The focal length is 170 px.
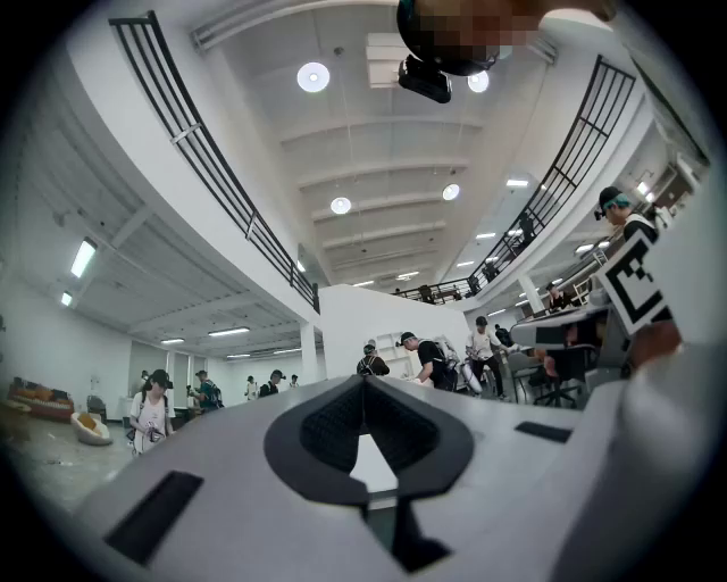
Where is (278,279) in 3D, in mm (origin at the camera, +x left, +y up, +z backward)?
(1514, 204, -2892)

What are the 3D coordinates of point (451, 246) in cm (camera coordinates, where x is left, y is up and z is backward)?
(-456.0, 230.0, -818.2)

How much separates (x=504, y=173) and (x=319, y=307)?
24.675 feet

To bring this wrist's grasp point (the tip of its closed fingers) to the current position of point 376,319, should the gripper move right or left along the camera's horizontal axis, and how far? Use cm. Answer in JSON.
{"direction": "right", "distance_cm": 36.8}

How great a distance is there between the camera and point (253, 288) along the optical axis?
2.200m

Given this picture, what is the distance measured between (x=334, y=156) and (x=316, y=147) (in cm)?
61.2

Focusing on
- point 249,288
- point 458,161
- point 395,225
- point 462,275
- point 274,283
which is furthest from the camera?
point 462,275

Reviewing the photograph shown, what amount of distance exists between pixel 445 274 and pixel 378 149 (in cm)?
763.7

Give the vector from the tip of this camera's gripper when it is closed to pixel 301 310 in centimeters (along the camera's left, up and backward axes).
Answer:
(137.9, -40.1, -356.0)

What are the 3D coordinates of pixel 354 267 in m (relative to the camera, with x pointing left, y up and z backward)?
(0.480, 1.294, -9.668)

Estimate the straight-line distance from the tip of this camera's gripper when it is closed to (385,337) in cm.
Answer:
468.3

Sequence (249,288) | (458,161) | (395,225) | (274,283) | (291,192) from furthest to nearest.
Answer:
(395,225) → (458,161) → (291,192) → (274,283) → (249,288)

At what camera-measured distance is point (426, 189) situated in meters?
6.037

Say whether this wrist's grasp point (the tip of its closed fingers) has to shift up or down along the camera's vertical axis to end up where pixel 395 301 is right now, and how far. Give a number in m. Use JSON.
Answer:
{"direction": "down", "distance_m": 0.289}

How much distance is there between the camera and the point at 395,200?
6.180 metres

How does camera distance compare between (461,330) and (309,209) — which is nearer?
(461,330)

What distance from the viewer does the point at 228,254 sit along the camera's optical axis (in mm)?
1645

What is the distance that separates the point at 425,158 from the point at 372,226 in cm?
351.4

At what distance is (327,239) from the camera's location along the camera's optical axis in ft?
24.812

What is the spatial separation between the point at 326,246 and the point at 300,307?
470.6cm

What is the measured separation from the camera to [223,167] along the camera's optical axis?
1.756 metres

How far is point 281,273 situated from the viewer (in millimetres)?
3180

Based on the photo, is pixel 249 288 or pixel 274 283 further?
pixel 274 283

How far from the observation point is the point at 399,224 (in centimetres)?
755.8

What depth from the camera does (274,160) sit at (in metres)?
3.509

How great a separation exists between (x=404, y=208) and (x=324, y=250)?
4067 mm
